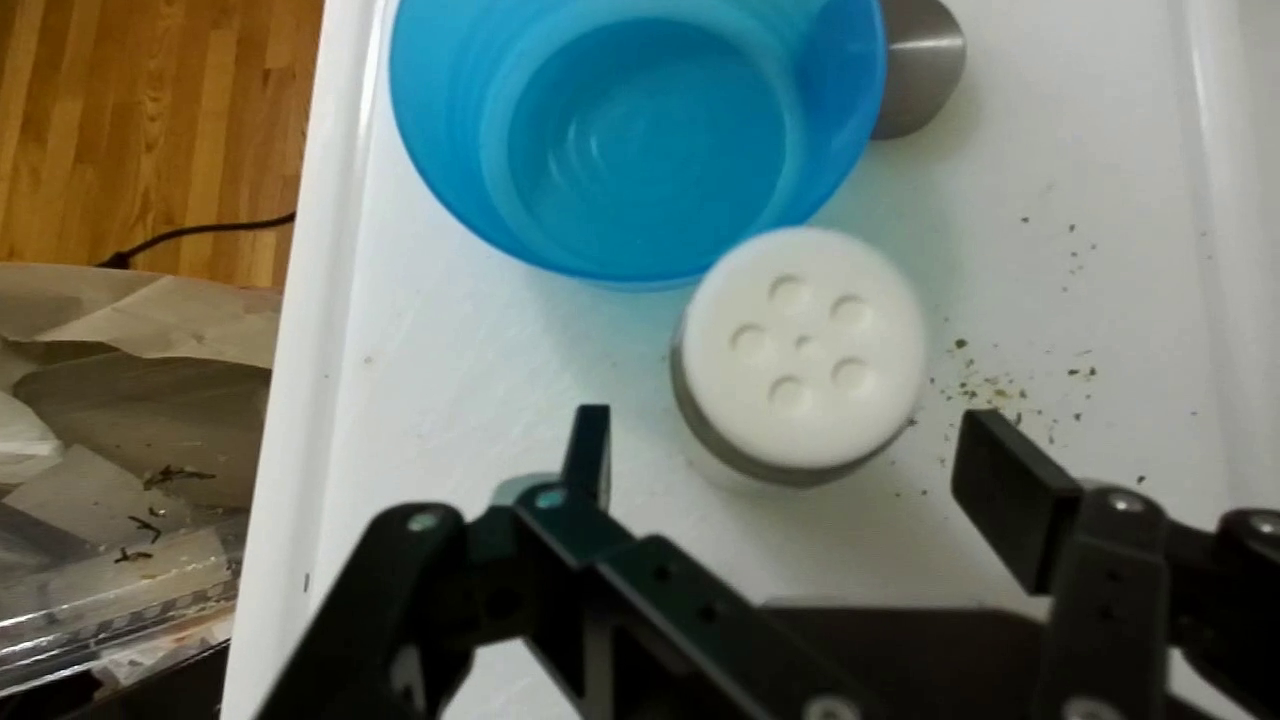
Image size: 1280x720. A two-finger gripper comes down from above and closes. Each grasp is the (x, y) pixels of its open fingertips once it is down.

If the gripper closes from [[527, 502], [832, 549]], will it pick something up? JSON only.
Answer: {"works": false, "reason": "slips"}

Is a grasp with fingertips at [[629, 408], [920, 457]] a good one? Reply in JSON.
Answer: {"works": true}

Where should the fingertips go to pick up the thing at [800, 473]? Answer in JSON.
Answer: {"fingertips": [[651, 296], [916, 477]]}

